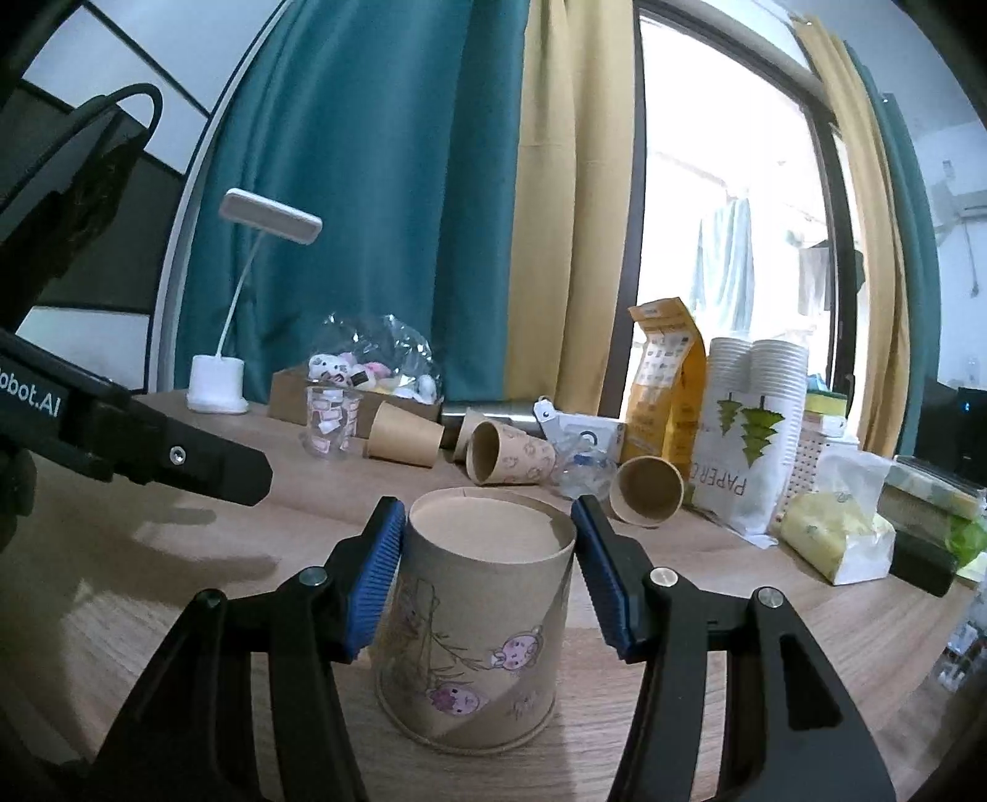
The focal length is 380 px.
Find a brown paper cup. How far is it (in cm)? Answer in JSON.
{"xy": [501, 455], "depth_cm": 38.2}
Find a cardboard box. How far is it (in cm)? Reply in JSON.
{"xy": [285, 405], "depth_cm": 50.3}
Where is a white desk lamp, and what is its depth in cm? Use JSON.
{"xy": [217, 377], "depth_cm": 46.9}
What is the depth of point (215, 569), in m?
0.155
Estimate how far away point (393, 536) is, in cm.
10.0
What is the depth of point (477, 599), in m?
0.086
